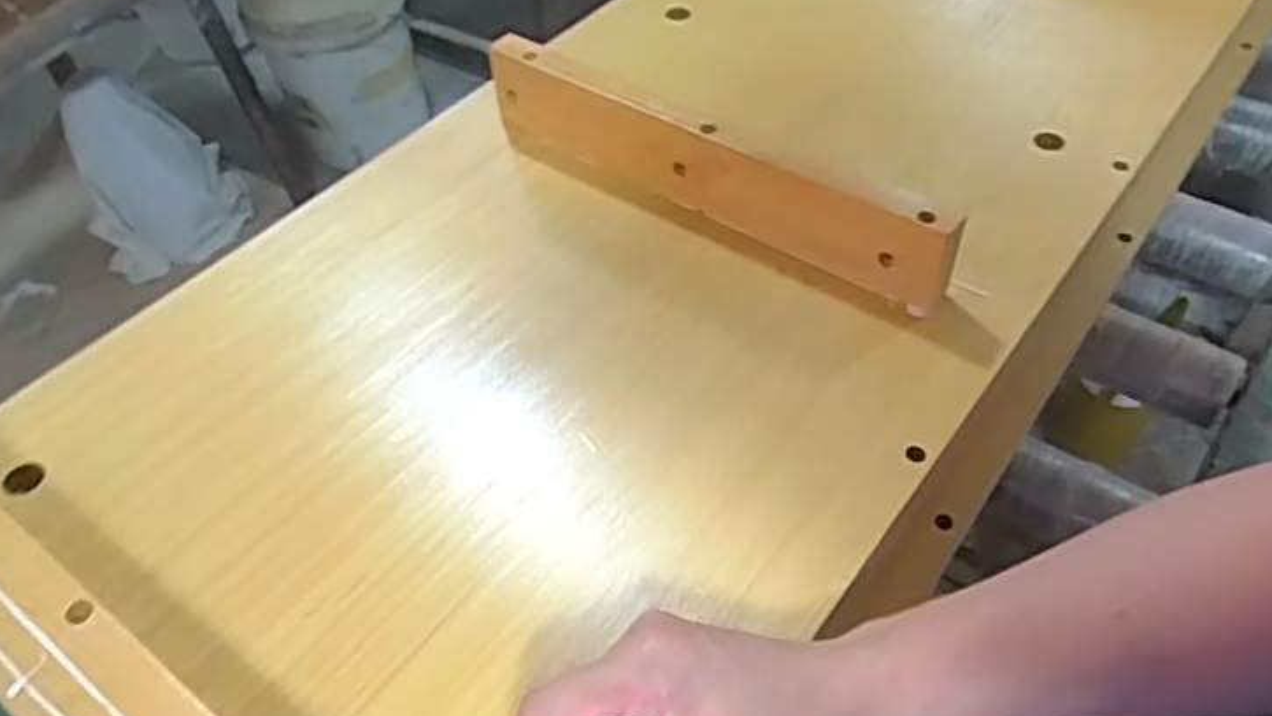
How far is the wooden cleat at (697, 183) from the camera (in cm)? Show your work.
Edges: (493, 81), (951, 273)
True span ≈ 28.4 cm
Span in the image = √((951 - 493)² + (273 - 81)²) = 497 px
Focal length ≈ 980 px
Depth = focal length × true span / span in the image = 980 × 28.4 / 497 = 56.0 cm
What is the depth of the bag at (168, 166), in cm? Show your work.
Edges: (93, 72), (202, 264)
True span ≈ 34.2 cm
Span in the image = √((202 - 93)² + (264 - 72)²) = 221 px
Depth = focal length × true span / span in the image = 980 × 34.2 / 221 = 151.7 cm
